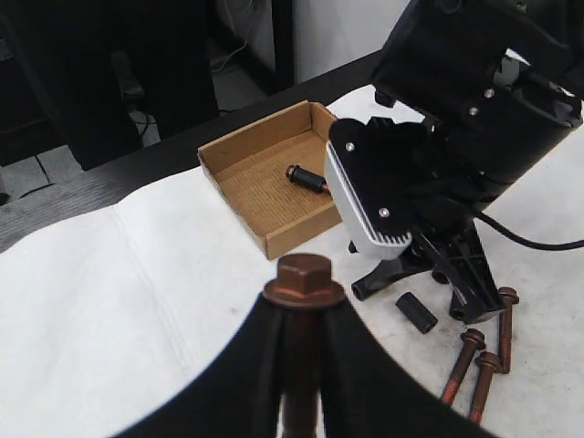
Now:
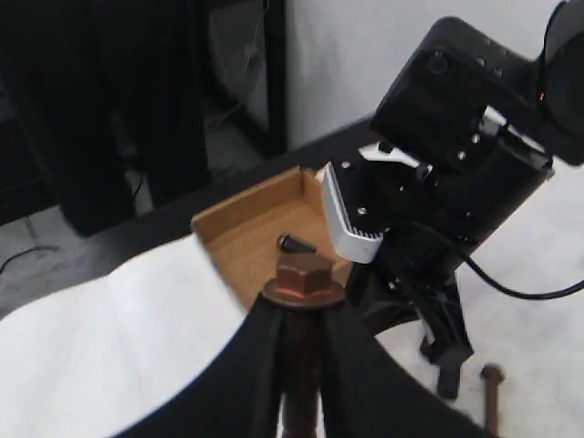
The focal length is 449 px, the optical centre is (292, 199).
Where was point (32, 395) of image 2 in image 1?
[48, 314]
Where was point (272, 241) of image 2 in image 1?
[281, 171]
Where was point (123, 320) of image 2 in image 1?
[134, 246]
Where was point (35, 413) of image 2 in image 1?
[51, 331]
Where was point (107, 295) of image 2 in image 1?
[117, 222]
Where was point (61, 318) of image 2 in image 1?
[73, 244]
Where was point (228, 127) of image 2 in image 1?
[234, 66]
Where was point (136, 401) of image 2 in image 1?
[150, 320]
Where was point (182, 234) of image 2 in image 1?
[190, 164]
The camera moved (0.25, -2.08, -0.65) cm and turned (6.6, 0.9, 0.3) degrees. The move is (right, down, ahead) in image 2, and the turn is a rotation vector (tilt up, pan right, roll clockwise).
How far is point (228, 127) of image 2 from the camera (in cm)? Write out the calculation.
Match in image 1: (234, 66)
Lens distortion: small
Without the rotation = (234, 66) rotated by (-6.6, -0.9, -0.3) degrees = (228, 121)
Disparity in y = 121 − 127 = -6 px, too small to triangulate
Depth ≈ 201.8 cm
